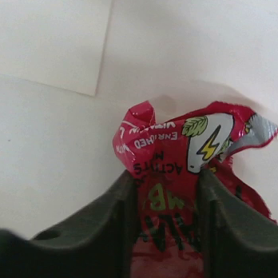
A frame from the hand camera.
The distance from the crumpled red snack packet at pixel <189, 150> to the surface at <45, 117> is 7cm.
The surface at <252, 94> and the surface at <144, 220> are 10cm apart.
The estimated depth of the crumpled red snack packet at pixel <189, 150> from the camera is 13cm.
The surface at <171, 61> appears at a camera distance of 15cm.
